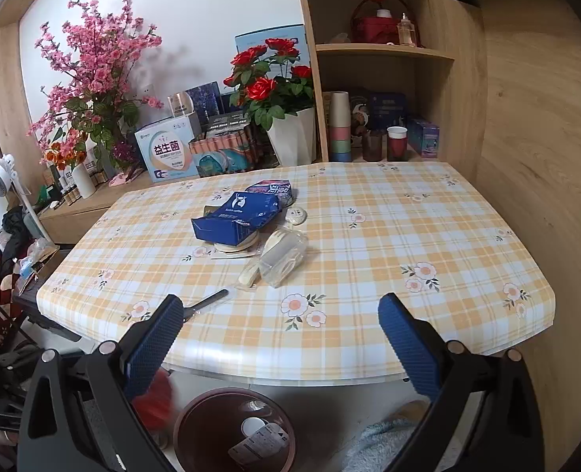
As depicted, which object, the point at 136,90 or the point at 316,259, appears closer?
the point at 316,259

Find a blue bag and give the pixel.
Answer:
(238,216)

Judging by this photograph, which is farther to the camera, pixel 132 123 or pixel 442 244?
pixel 132 123

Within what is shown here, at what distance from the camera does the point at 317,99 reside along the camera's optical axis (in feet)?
1.92

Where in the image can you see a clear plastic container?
(281,257)

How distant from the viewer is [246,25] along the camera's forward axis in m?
0.71

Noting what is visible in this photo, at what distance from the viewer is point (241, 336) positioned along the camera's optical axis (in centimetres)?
30.6

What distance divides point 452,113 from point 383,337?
68.8cm

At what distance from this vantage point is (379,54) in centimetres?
66.8

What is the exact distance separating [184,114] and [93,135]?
601mm

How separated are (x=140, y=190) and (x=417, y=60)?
1.18 meters

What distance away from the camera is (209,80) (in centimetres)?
87.4

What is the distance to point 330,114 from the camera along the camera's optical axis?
652 mm

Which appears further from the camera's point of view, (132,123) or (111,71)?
(132,123)

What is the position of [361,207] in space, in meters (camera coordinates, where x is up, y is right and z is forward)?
(0.061, 0.151, 0.505)

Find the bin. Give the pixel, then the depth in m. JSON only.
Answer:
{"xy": [234, 391], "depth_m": 0.442}

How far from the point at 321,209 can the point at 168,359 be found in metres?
0.41

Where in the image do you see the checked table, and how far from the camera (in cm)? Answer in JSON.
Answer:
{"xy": [380, 252], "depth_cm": 39.6}

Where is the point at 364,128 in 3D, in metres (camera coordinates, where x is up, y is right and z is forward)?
(0.396, 0.277, 0.810)

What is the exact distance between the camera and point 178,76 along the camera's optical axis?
2.823ft

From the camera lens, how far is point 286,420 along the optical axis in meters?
0.38

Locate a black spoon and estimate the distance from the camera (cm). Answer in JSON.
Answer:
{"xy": [206, 301], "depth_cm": 35.5}
